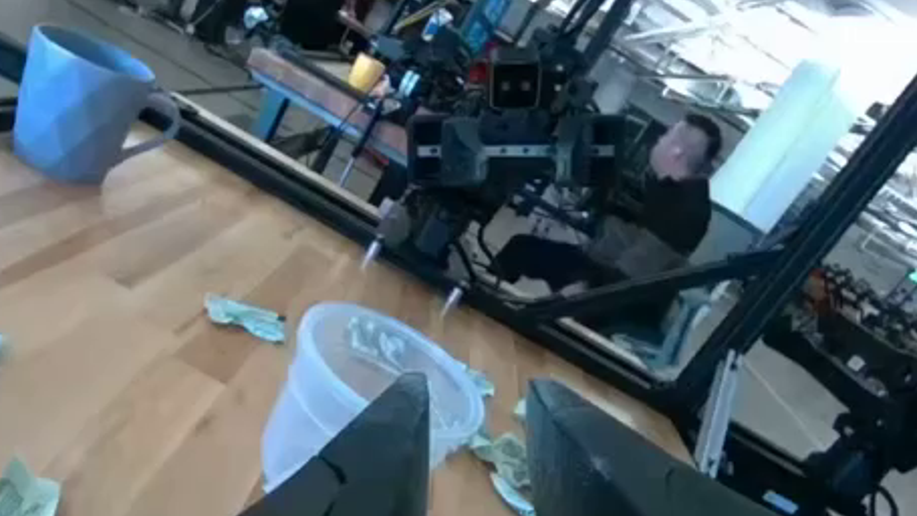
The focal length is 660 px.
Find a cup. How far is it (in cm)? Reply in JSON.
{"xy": [87, 89], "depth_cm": 47.8}
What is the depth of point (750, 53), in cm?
415.6
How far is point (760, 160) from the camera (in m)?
3.645
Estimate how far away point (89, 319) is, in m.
0.386
